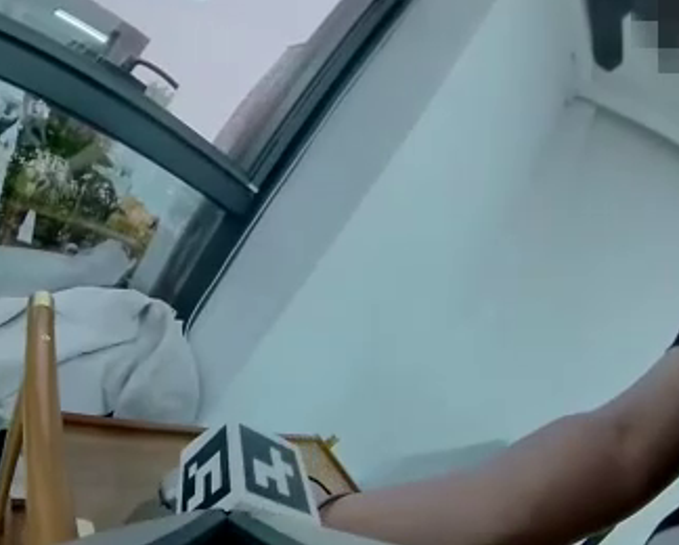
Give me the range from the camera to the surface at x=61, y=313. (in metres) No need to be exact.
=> approx. 0.50 metres
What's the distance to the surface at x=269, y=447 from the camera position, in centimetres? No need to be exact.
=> approx. 17 centimetres
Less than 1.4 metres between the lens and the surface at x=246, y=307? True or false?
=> true
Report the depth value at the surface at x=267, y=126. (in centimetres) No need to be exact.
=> approx. 84 centimetres
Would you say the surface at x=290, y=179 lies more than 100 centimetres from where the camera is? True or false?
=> false
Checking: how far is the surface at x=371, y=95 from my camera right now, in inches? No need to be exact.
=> approx. 33 inches
